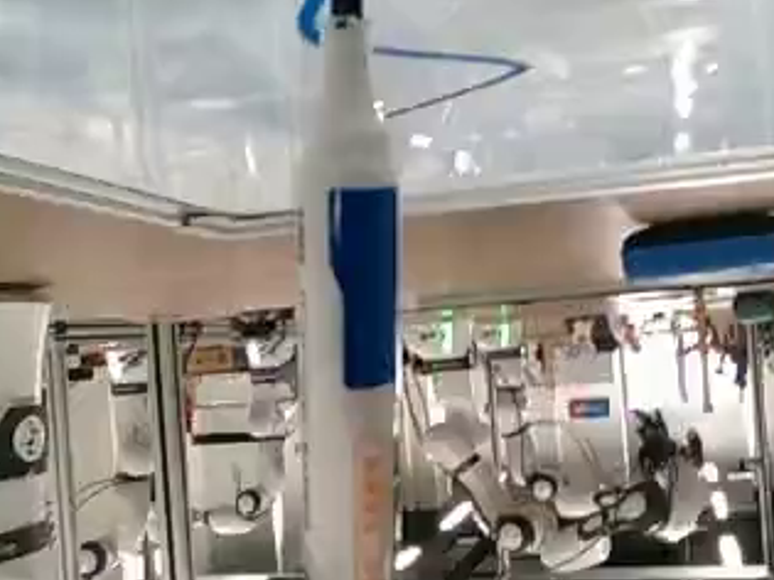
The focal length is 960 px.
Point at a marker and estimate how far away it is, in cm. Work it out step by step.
Pixel: (345, 163)
Endpoints: (303, 412), (394, 411)
Span in pixels = √((394 − 303)² + (412 − 411)²) = 91 px
Physical span ≈ 1.2 cm
Distance = focal length × physical span ÷ span in pixels = 960 × 1.2 ÷ 91 = 12.7 cm
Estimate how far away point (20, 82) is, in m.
0.179
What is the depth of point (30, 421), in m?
0.761
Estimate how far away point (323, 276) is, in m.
0.126
